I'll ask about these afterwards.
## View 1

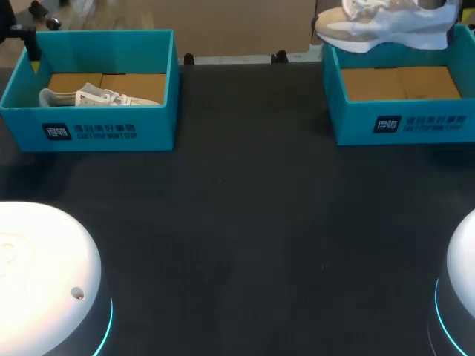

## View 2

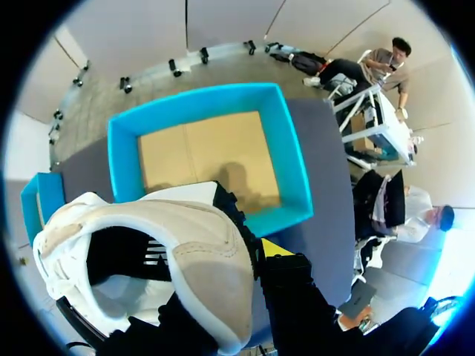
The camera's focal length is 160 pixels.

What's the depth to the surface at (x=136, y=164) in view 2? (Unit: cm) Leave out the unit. 32.2
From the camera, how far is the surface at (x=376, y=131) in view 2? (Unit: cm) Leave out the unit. 75.1
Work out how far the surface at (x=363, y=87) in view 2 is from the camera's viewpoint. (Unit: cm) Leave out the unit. 88.2
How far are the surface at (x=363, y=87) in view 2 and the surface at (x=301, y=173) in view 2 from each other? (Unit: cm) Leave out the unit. 133.6
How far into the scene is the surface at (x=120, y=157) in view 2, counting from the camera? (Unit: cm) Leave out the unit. 24.4
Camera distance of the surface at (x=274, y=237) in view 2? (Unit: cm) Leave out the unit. 42.9
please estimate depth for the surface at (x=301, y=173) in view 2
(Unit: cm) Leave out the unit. 30.3
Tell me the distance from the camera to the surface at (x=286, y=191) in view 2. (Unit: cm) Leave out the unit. 38.6
